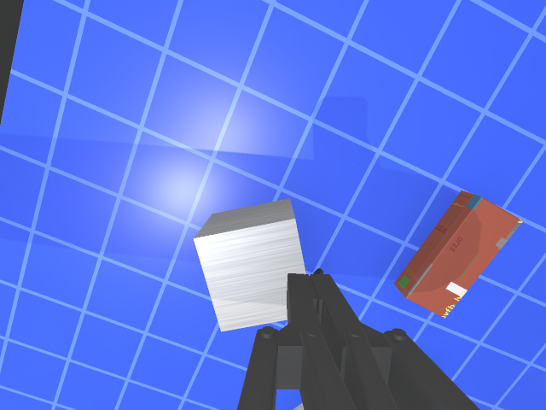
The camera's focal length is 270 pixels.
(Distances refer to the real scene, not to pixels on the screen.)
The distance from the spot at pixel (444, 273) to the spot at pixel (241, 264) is 154 millimetres.
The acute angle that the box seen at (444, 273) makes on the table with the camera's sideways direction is 61°.
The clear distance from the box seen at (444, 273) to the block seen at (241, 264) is 77 millimetres.
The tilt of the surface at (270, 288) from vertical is 90°.
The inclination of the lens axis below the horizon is 76°.
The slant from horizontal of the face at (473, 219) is 1°.
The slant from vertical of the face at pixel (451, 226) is 0°.
